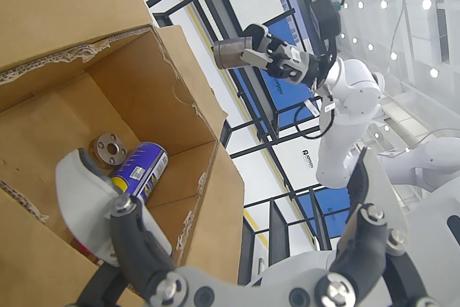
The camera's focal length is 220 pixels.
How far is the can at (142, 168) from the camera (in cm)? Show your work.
True span ~ 5.8 cm
Edge pixels: (125, 159), (158, 178)
Span in the image = sqrt((158 - 125)**2 + (178 - 159)**2) = 38 px
Depth = focal length * true span / span in the image = 220 * 5.8 / 38 = 33.6 cm
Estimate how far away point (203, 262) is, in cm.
26.5
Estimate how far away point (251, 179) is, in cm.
283.9
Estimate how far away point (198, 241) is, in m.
0.27
